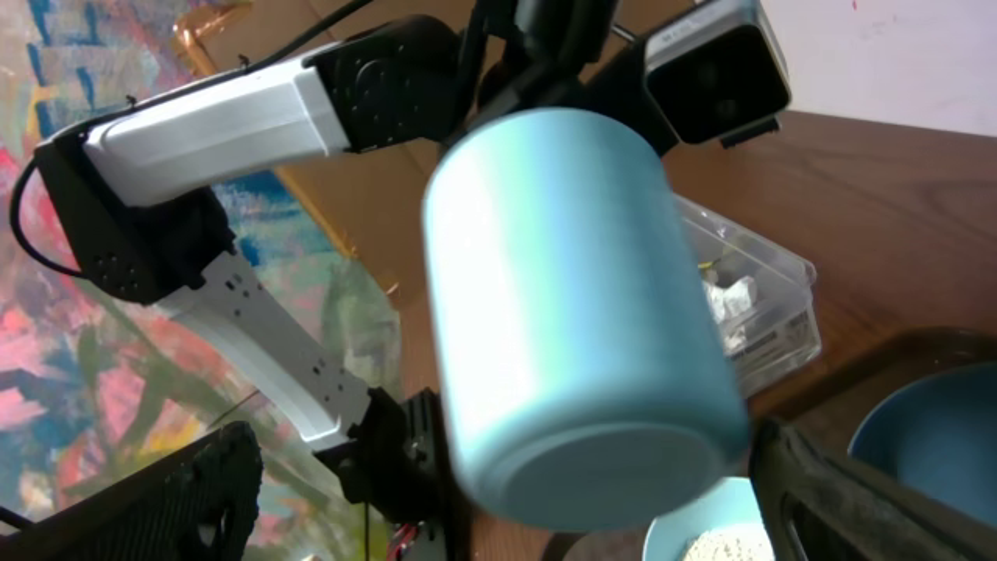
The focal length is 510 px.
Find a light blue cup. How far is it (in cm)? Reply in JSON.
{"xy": [594, 405], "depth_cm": 8.5}
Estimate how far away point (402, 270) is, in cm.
104.6
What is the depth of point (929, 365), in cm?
40.2
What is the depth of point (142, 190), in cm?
33.7
